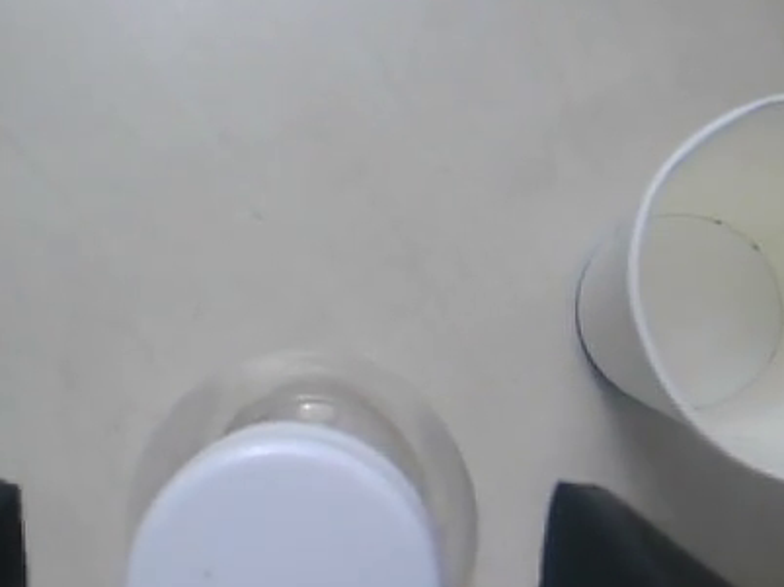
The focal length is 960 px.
the white paper cup near (x=753, y=303) offset left or right (centimetres; use signs: + is right): +12.7
tool tip to the white paper cup near (x=753, y=303) along axis (centimetres): 14.2
